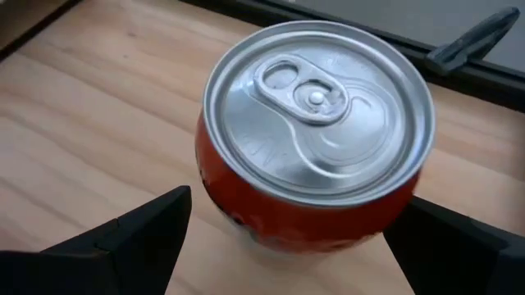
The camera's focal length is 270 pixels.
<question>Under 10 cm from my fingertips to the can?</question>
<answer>Yes.</answer>
